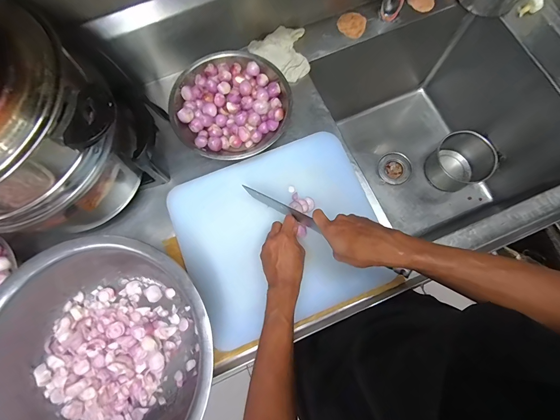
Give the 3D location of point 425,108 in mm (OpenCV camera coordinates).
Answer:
(532, -372, 1025)

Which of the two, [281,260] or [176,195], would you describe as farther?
[176,195]

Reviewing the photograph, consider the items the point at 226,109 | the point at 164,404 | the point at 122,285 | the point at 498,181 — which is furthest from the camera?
the point at 498,181

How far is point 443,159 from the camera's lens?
1010 mm

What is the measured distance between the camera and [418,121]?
40.20 inches

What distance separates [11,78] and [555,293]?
0.683 meters

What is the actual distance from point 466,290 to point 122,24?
2.422 ft

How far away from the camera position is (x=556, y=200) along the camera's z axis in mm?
587

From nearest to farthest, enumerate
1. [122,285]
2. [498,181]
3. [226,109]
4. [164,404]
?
[164,404], [122,285], [226,109], [498,181]

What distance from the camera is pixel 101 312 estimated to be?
0.542 meters

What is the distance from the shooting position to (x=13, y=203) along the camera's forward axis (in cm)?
41.6

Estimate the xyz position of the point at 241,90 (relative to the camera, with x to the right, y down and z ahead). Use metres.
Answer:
(-0.082, -0.256, 0.602)

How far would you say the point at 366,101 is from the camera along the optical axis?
1220 mm

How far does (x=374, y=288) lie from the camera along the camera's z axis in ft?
1.828

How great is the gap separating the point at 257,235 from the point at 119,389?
37.1cm

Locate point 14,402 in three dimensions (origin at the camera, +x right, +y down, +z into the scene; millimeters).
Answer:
(-435, 314, 459)

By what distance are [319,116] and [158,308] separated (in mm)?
542

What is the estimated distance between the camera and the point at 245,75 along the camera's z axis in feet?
2.070

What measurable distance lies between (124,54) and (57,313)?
1.835ft

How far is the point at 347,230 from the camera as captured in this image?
39.2cm

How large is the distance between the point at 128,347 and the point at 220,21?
0.713 m

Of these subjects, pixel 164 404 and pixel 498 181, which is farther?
pixel 498 181

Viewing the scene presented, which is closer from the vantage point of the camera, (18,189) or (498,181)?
(18,189)
